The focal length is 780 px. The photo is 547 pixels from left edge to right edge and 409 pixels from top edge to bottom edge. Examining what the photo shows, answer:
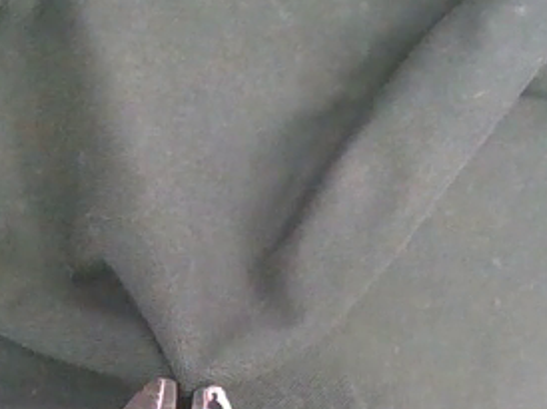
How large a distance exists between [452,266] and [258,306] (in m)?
0.073

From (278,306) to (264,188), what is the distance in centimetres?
3.2

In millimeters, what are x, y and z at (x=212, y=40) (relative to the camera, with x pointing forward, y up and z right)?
(203, 42, -16)

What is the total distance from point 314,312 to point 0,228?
7.8 cm

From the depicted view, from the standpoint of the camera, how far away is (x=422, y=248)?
0.768 feet

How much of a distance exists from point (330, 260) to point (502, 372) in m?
0.087

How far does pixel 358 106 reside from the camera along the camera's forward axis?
22.1 centimetres

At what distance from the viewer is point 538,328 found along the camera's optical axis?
25.4cm

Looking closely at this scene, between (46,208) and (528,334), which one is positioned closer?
(46,208)

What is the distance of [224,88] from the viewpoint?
0.665 feet

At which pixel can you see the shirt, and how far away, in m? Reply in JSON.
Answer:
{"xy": [234, 124], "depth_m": 0.203}

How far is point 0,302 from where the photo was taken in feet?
0.556

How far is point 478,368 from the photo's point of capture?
24.3cm

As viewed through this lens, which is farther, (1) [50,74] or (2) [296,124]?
(2) [296,124]

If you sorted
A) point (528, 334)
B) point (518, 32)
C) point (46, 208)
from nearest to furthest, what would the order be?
point (46, 208) → point (518, 32) → point (528, 334)

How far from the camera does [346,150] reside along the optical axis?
210 mm

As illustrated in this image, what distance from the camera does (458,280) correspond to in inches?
9.42

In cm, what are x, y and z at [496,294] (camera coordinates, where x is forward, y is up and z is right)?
(24.6, -2.8, 6.9)
